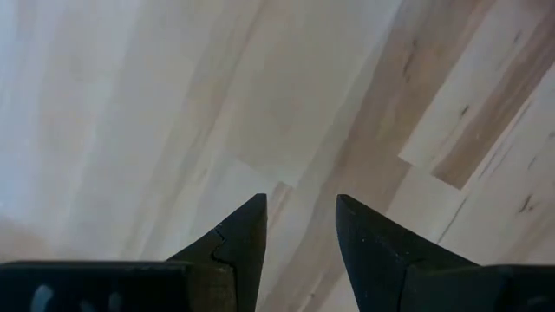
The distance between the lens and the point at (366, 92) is 16.5 centimeters.
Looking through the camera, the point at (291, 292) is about 19.7 centimeters away.
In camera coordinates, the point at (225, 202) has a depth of 18.8 centimeters.
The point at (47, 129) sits 18.9 centimeters from the camera.
